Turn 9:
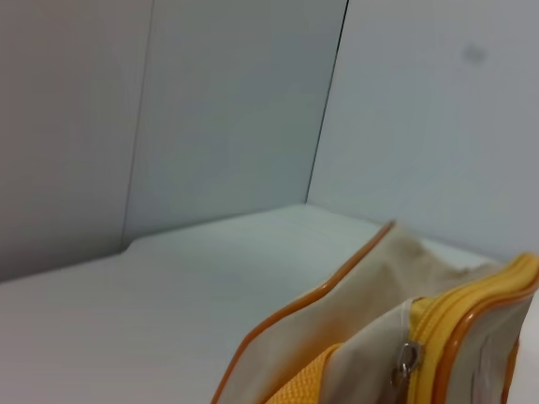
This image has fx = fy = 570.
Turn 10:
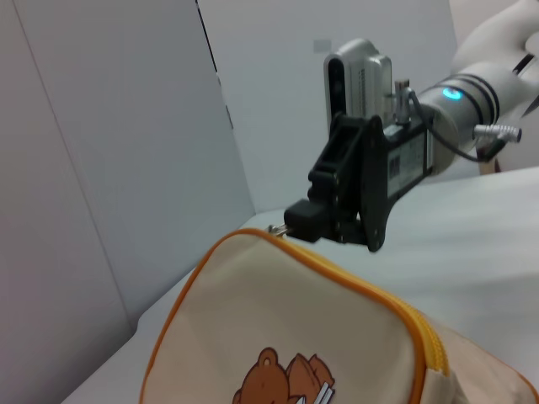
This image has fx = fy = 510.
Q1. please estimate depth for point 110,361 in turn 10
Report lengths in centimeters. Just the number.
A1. 53.9

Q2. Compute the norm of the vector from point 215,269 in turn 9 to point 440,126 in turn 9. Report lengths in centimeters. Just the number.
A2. 44.0

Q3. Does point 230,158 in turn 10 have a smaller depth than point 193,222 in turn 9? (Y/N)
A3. N

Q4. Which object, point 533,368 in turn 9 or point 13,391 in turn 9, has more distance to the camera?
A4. point 533,368 in turn 9

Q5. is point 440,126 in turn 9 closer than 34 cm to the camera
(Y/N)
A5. N

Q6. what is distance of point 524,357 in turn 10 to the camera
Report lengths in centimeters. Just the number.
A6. 36.8

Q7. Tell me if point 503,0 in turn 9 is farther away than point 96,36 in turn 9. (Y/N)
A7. Y

